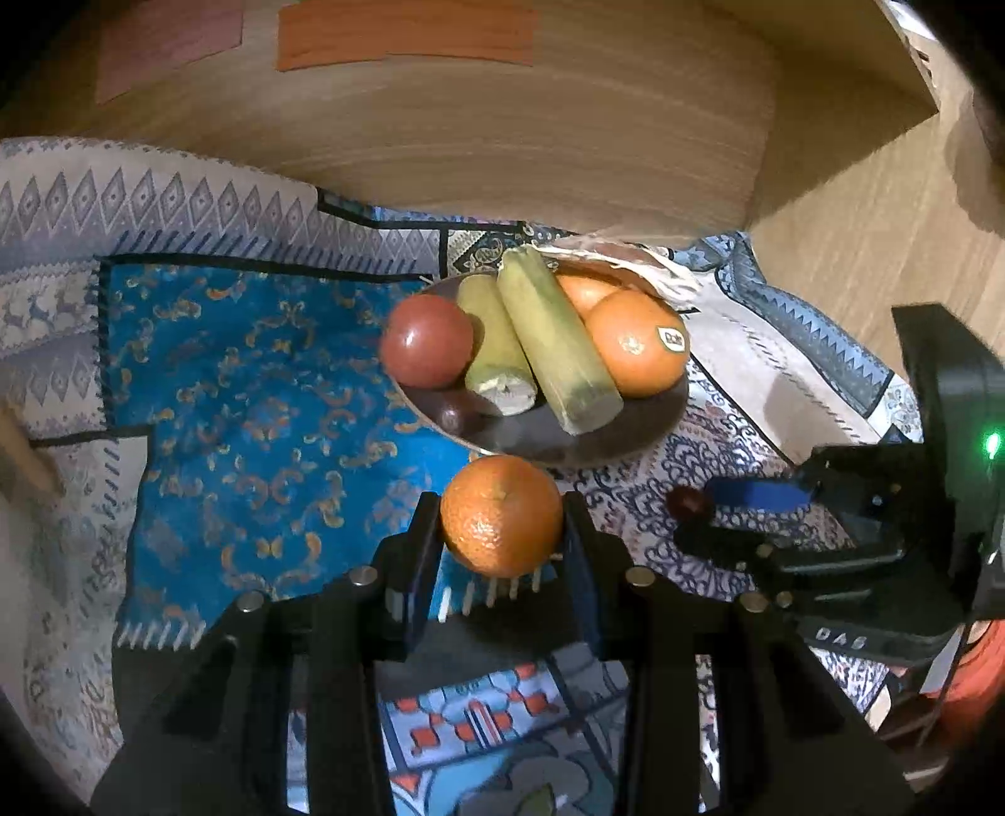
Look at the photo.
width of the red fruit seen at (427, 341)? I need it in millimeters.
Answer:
The physical width of the red fruit seen at (427, 341) comes out to 44 millimetres.
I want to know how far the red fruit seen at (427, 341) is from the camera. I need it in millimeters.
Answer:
The red fruit seen at (427, 341) is at a depth of 180 millimetres.
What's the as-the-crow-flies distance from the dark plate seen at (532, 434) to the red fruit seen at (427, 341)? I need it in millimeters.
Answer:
The actual distance between the dark plate seen at (532, 434) and the red fruit seen at (427, 341) is close to 73 millimetres.
